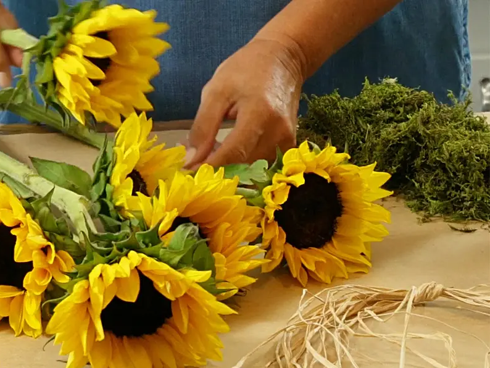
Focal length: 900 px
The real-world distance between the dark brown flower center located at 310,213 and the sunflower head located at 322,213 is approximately 1.1 centimeters.
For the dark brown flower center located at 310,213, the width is 6.8 centimeters.
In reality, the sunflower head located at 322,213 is 12.4 centimeters wide.
